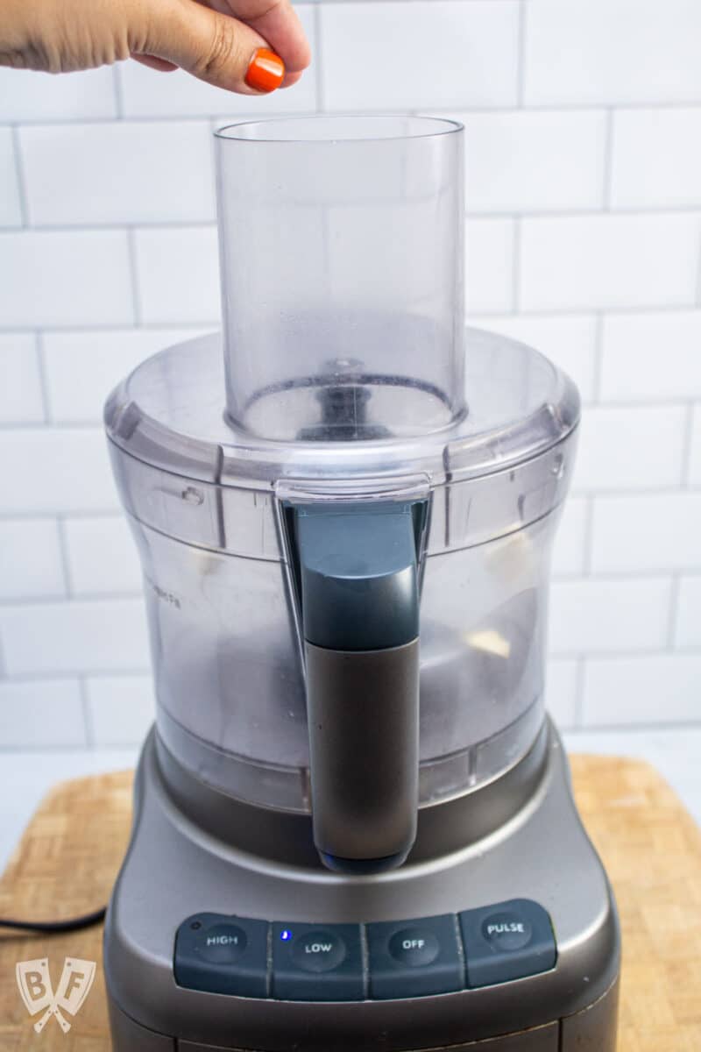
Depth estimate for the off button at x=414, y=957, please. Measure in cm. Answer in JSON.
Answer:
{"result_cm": 66}
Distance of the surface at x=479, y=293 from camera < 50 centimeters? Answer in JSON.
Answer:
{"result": false}
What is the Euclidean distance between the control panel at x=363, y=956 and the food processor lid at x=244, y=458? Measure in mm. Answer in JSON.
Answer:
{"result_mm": 199}
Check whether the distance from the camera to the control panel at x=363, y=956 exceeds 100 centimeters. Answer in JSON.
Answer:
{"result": false}
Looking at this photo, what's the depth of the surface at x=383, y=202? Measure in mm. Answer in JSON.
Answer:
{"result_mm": 675}
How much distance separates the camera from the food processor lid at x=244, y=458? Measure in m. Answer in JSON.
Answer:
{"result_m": 0.65}
